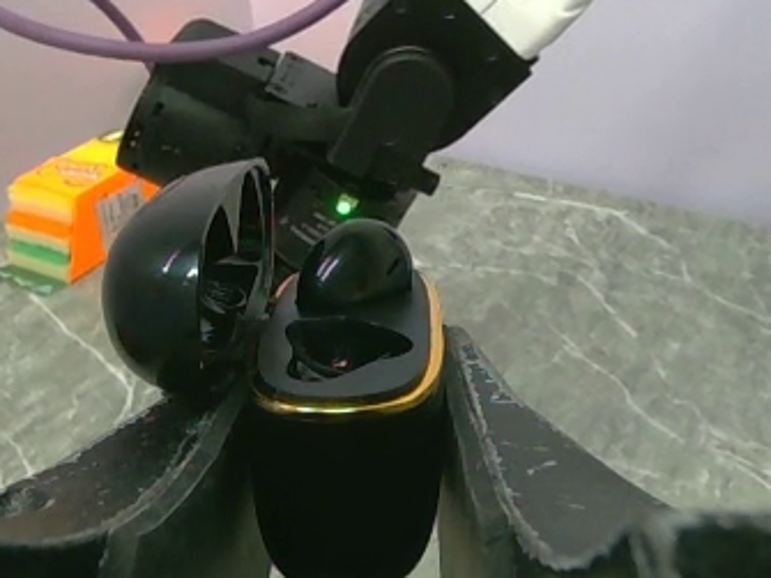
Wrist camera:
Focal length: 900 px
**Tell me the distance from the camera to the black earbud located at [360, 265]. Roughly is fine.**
about 0.13 m

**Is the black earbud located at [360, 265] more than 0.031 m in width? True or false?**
false

